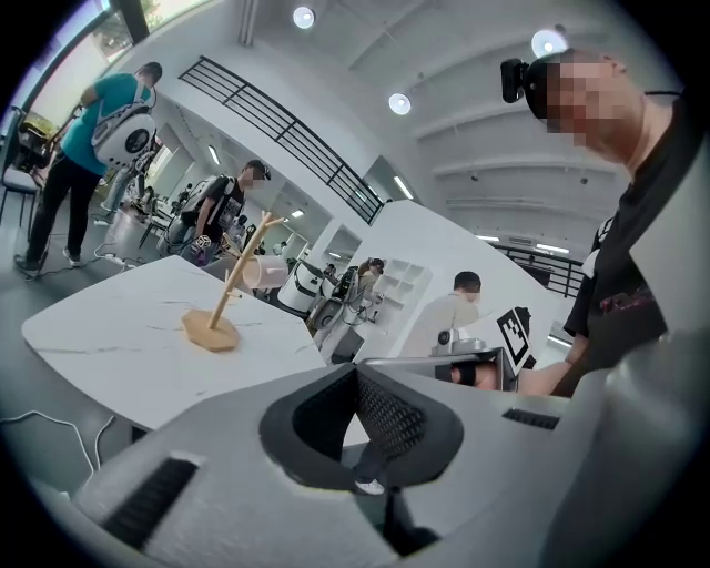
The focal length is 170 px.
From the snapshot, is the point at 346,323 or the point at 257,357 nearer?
the point at 257,357

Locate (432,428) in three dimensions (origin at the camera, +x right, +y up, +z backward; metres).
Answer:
(0.028, -0.053, -0.045)

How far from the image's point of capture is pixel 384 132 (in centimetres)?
361.5

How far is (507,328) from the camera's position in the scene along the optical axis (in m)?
0.124

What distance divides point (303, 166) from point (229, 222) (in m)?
2.800

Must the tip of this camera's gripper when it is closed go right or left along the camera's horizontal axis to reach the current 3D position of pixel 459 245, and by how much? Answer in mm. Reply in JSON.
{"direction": "right", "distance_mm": 1644}

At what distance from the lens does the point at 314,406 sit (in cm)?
6.6

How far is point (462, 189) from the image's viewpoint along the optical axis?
15.173 ft

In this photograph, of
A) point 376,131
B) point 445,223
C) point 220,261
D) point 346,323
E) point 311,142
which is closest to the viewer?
point 220,261

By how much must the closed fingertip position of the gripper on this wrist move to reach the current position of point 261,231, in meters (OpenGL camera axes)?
(-0.227, 0.170, -0.247)

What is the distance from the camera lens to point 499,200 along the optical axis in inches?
153.88

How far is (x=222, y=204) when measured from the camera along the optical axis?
1085 millimetres

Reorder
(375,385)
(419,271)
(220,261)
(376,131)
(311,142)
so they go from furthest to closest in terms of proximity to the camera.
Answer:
(376,131) > (311,142) > (419,271) > (220,261) > (375,385)

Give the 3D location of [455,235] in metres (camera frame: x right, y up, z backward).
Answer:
(1.667, 0.743, -2.473)

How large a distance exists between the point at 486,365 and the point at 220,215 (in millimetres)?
1691

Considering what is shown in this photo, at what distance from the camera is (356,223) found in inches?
167.46

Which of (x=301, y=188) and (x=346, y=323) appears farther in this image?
(x=301, y=188)

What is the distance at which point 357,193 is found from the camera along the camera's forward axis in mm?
4098

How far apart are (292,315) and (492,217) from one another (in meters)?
6.966

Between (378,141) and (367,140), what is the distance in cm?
30.3

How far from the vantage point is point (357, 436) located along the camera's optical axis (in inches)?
13.27

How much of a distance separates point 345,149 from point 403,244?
2.818 meters

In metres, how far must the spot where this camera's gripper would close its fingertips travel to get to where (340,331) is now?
1.888

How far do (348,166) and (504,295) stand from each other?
4.100 m

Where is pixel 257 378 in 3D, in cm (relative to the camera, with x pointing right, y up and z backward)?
(-22.2, -22.7, -32.2)

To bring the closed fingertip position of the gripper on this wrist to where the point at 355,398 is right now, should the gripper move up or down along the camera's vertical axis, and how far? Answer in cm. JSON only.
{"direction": "down", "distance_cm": 2.4}

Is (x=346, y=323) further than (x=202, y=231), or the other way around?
(x=346, y=323)
